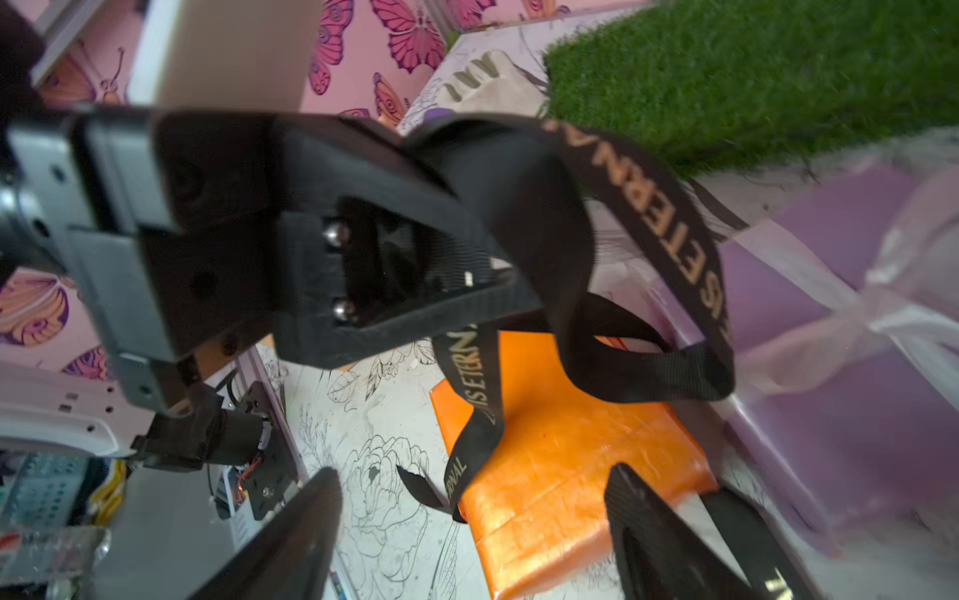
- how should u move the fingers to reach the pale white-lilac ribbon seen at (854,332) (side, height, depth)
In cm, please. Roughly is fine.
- It's 17 centimetres right, 0 centimetres up and 7 centimetres forward.
